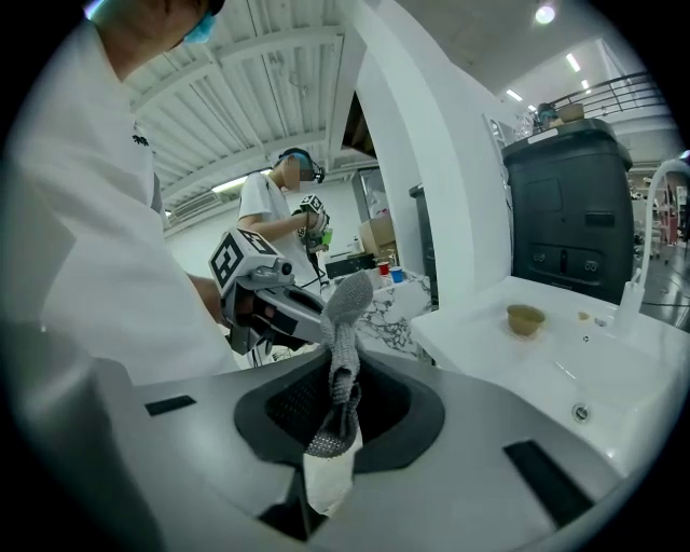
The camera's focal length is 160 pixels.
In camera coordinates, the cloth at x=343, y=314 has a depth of 11.0 cm.
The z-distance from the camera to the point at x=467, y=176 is 39.4 cm.
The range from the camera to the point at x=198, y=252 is 293.7 cm.
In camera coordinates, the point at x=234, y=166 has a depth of 209.2 cm.
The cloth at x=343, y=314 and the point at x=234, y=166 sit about 321.4 cm from each other.
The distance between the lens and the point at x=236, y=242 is 16.8 cm.
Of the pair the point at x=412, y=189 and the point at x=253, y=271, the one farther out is the point at x=412, y=189.
